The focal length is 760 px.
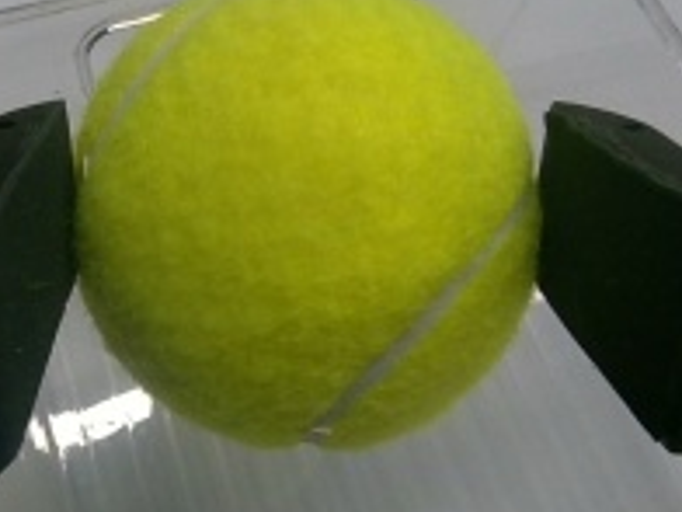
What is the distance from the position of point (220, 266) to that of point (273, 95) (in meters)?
0.020

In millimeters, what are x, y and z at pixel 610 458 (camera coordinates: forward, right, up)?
(207, 69, -52)

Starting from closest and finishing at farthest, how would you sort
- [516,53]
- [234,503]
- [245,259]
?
[245,259] < [234,503] < [516,53]

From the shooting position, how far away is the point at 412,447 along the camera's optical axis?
19.8 cm

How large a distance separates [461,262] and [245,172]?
0.028 m

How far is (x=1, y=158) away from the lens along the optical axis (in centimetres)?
8.5

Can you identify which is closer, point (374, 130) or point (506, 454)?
point (374, 130)

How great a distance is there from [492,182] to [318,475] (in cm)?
11.8

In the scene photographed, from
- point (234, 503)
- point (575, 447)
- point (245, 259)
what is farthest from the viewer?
point (575, 447)

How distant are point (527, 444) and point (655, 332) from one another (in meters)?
0.125

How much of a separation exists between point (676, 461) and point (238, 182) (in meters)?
0.171

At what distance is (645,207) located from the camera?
0.287 ft

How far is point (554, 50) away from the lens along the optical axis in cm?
25.6

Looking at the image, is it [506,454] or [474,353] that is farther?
[506,454]

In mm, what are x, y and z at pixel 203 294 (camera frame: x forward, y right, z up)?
(88, -16, -4)

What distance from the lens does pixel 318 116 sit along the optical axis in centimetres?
8.5

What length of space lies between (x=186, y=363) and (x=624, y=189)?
0.055 m

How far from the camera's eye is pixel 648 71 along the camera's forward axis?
260mm

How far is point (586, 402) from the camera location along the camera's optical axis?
0.212 meters

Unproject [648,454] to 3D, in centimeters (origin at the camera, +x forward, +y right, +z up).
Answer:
(21.0, 8.0, -5.2)

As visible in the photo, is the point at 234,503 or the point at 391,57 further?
the point at 234,503

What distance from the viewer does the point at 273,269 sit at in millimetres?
86

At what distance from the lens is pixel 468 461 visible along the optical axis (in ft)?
0.655
